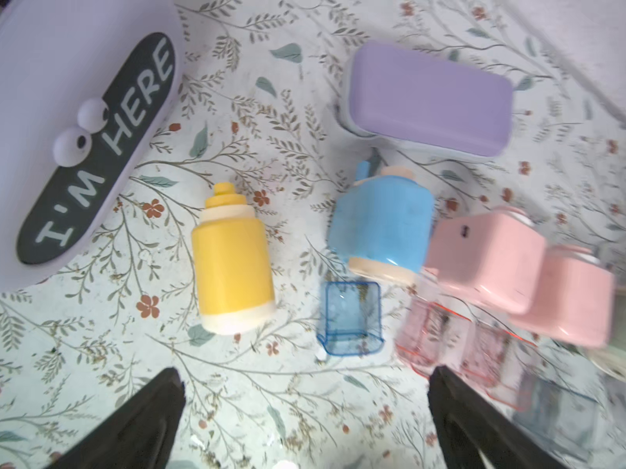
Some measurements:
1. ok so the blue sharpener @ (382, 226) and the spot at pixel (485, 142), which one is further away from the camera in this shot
spot at pixel (485, 142)
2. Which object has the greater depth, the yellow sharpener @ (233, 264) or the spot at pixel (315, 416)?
spot at pixel (315, 416)
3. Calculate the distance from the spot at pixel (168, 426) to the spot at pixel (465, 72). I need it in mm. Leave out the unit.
301
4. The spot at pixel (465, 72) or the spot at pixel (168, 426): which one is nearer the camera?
spot at pixel (168, 426)
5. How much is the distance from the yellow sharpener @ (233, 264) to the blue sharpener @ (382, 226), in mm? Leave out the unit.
96
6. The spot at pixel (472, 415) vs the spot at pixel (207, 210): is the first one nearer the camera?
yes
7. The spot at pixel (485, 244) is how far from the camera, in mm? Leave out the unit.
200
